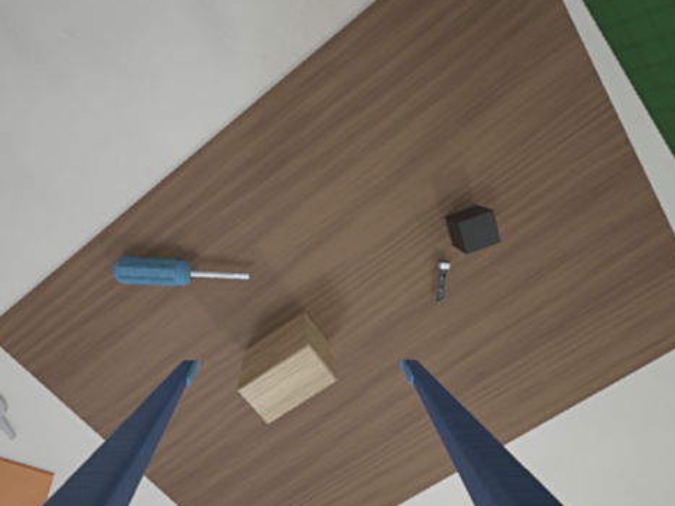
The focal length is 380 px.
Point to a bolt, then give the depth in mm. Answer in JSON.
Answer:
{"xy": [441, 278], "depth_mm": 282}

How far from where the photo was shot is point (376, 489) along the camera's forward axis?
1.108ft

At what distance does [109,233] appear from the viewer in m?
0.25

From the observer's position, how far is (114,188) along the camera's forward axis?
9.47 inches

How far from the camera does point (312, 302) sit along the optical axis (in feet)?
0.92

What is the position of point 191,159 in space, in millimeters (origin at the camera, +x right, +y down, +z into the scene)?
(-99, -62, 241)

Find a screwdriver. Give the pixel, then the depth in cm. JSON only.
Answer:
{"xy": [162, 272], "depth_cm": 24.1}

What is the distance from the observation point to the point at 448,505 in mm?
355

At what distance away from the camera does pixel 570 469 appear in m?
0.36

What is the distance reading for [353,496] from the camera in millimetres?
337

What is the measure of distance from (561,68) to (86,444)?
17.70 inches

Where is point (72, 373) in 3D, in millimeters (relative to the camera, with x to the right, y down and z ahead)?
(-210, 95, 269)

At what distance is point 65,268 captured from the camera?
9.74 inches

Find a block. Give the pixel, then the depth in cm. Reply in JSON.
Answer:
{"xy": [286, 369], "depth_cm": 23.8}
